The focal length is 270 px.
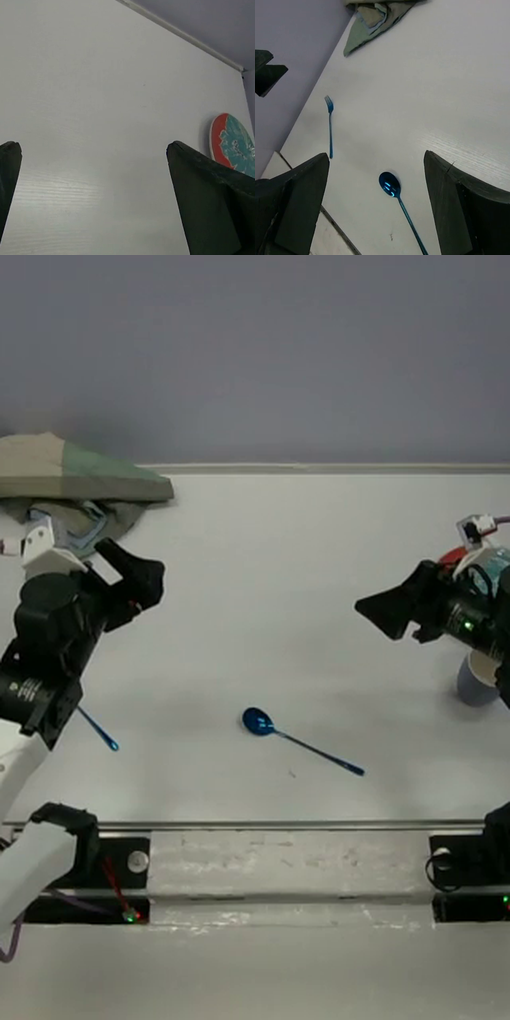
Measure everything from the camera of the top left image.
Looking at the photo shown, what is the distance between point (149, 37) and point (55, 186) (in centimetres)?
41.9

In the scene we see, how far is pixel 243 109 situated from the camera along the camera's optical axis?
2.774ft

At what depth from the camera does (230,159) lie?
685 millimetres

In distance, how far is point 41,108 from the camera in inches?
15.46

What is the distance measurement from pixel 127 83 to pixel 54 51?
0.161m

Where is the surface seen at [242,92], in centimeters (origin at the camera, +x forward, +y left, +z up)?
(87.5, -36.5, 11.1)

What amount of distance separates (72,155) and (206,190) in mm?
329

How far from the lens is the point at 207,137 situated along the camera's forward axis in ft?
2.188

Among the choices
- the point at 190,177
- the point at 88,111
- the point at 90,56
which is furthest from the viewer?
the point at 90,56

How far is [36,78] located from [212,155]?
43.7cm

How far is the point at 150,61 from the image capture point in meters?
0.604

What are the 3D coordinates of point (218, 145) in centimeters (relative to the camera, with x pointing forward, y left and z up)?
(66.3, -21.6, -4.2)

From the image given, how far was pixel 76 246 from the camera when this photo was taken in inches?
14.81

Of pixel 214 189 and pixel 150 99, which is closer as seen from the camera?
pixel 214 189

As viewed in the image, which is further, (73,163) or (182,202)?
(73,163)

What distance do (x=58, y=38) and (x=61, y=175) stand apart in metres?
0.234

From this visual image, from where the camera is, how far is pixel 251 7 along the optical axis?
67.9 centimetres

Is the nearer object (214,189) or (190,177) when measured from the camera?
(214,189)

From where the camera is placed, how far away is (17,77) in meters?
0.380

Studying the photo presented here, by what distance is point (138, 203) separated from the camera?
469mm

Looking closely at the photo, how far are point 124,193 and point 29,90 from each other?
227 mm

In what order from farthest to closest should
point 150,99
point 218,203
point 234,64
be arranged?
point 234,64
point 150,99
point 218,203

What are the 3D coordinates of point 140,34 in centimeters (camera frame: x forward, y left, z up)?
(60.9, -2.9, 21.3)
